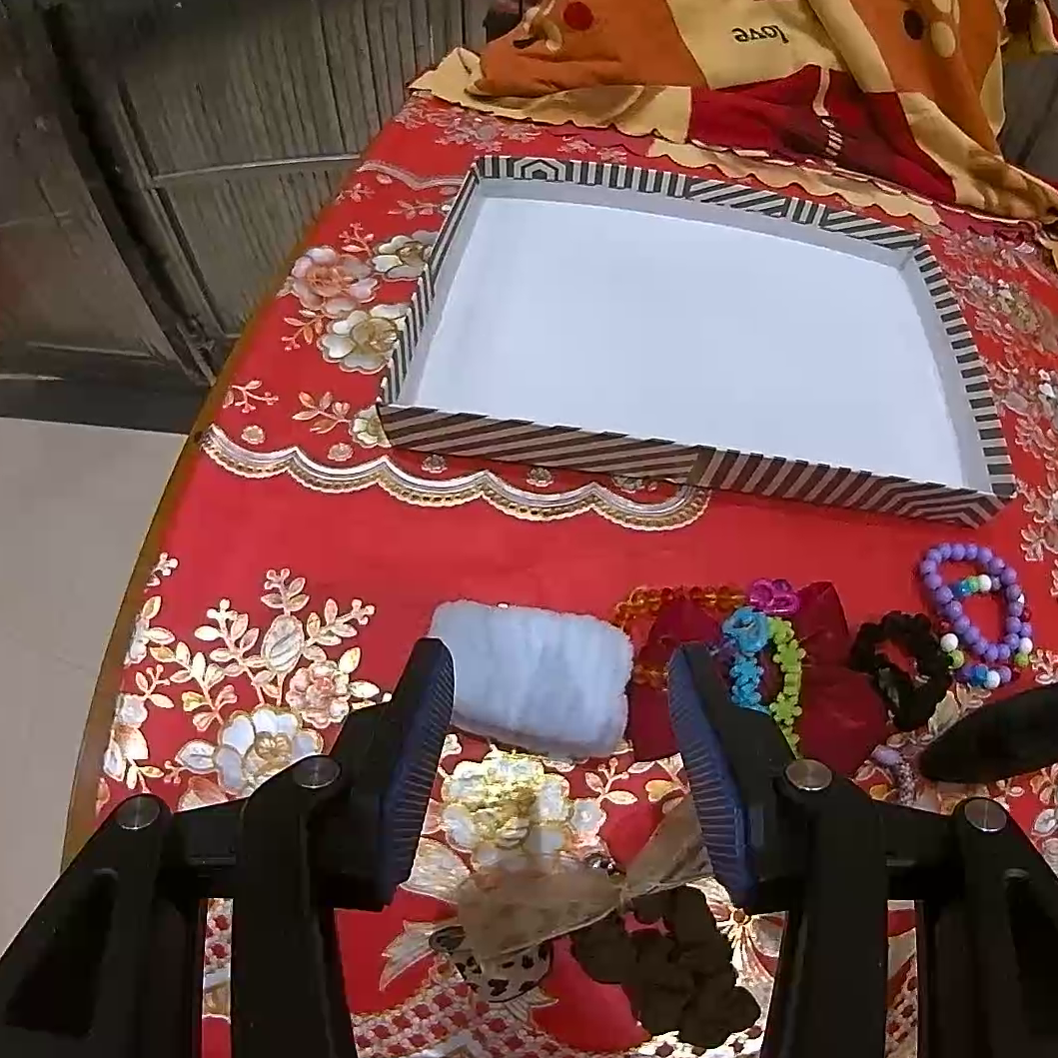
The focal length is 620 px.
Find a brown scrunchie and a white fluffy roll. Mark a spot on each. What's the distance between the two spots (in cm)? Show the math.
Brown scrunchie: pixel (673, 971), depth ≈ 17.8 cm
White fluffy roll: pixel (540, 678), depth ≈ 21.5 cm
Offset across the image ≈ 12.0 cm
Depth offset = 21.5 − 17.8 = 3.7 cm
Total distance = √(offset across the image² + depth offset²) = √(12.0² + 3.7²) = 12.6 cm
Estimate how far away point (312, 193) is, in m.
0.882
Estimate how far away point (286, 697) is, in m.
0.240
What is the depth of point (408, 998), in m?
0.184
